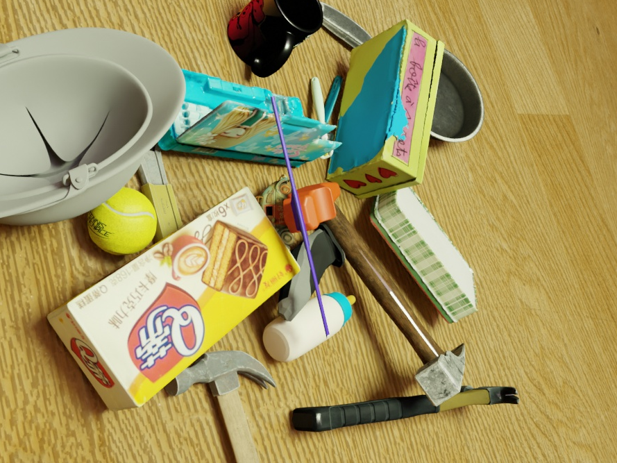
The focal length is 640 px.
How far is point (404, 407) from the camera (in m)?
0.77
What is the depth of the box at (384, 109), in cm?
87.6
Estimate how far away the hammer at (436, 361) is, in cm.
83.4
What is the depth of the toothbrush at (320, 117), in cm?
86.6
